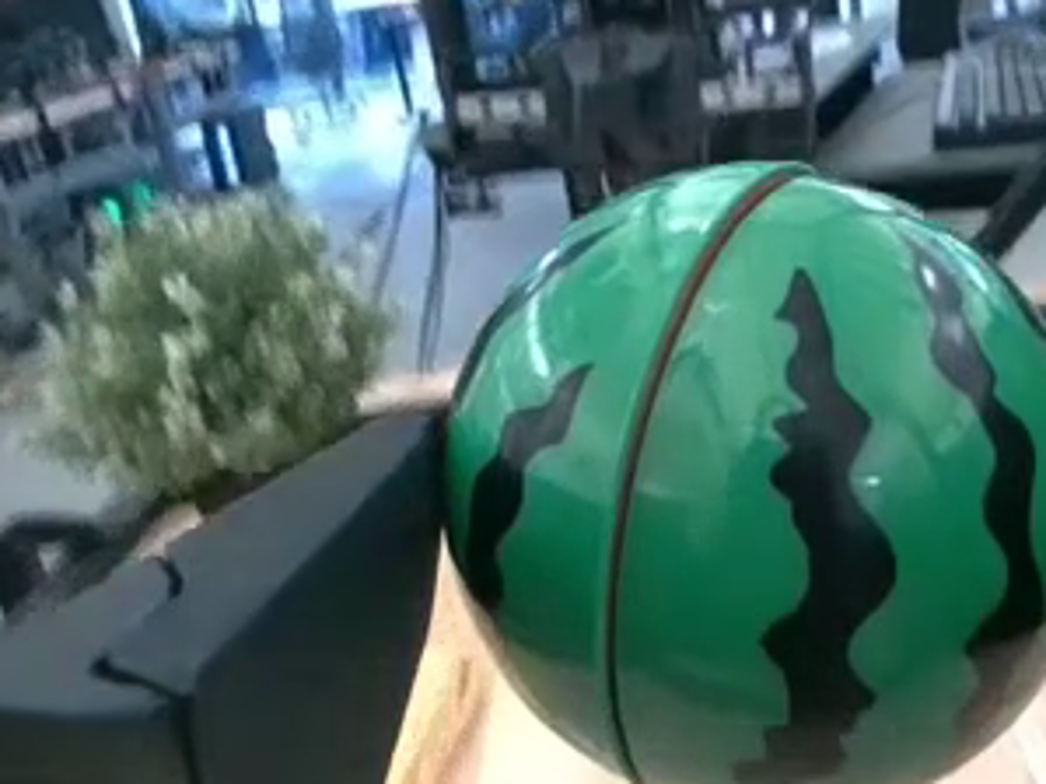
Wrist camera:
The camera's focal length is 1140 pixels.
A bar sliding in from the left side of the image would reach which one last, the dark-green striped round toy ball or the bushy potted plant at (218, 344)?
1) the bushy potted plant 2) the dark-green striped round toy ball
2
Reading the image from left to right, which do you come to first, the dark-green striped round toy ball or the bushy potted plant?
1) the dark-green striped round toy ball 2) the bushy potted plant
2
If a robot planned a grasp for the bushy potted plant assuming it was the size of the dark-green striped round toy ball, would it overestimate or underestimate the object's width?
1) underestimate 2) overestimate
1
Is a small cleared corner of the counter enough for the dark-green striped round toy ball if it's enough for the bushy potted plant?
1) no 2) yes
2
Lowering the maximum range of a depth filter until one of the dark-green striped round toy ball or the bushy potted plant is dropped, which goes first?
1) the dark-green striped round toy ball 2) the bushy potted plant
2
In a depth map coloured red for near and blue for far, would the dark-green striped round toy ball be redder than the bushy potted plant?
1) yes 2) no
1
